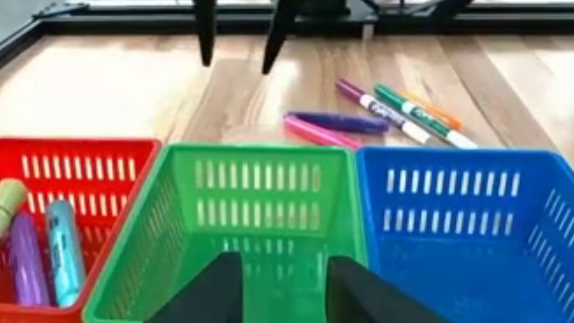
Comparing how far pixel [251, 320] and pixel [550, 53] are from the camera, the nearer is pixel [251, 320].
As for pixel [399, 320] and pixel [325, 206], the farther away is pixel [325, 206].
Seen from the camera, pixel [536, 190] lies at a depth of 0.337m.
